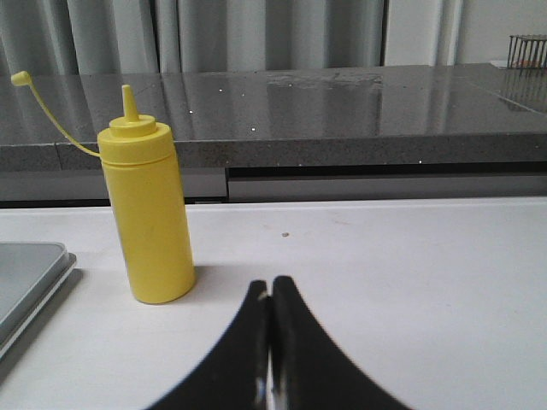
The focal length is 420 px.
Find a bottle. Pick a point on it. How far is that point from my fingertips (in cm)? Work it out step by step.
Where the fingertips would meet: pixel (281, 310), depth ≈ 11.7 cm
Bottle: pixel (139, 162), depth ≈ 33.9 cm
Ahead = object depth − fingertip depth = 33.9 − 11.7 = 22.2 cm
Right of the fingertips ≈ -10.8 cm
Down from the fingertips ≈ -5.8 cm
Distance = √(ahead² + right² + down²) = √(22.2² + (-10.8)² + (-5.8)²) = 25.4 cm
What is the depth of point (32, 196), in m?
0.617
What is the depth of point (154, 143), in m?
0.342
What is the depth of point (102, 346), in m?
0.356
